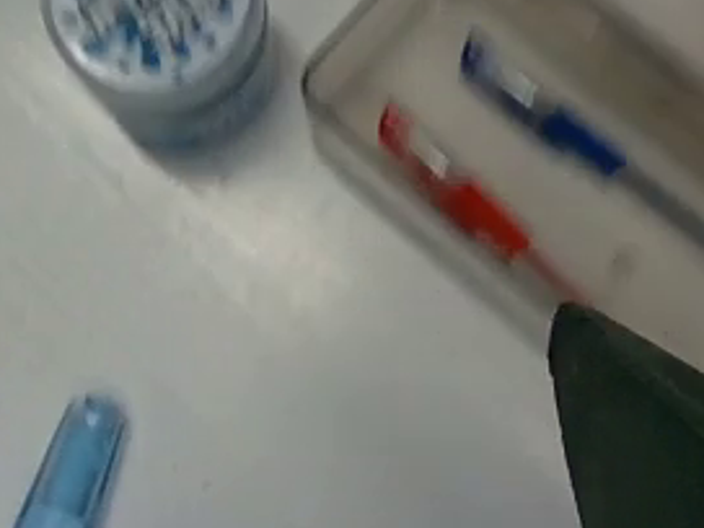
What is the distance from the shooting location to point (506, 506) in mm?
339

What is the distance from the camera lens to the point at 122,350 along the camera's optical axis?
342 mm

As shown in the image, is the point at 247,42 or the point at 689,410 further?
the point at 247,42

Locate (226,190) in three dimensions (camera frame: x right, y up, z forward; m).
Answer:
(-0.044, 0.026, 0.348)

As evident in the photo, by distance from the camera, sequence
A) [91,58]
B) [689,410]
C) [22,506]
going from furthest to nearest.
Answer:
[22,506] → [91,58] → [689,410]

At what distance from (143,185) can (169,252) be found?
0.025 m

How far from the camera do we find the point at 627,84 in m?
0.350

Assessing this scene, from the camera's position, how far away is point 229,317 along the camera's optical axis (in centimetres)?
34.4

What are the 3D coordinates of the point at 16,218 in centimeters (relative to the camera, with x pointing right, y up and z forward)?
(-11.6, 1.6, 34.6)

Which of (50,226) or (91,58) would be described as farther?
(50,226)

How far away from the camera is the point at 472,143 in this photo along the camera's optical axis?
35.0cm

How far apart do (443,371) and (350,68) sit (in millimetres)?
108

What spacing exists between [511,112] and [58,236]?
0.161 meters

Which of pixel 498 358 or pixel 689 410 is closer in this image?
pixel 689 410

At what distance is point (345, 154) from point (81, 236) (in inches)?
3.75

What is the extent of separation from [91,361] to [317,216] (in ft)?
0.297

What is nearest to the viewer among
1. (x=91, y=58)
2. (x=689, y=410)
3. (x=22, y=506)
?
(x=689, y=410)

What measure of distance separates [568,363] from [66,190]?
245 mm

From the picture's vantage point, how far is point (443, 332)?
34.4cm

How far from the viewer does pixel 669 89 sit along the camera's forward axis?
0.351 m

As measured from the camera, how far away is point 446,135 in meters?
0.350

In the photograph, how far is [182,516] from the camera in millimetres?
337

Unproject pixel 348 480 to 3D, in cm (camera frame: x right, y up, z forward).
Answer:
(-0.2, -7.1, 33.9)
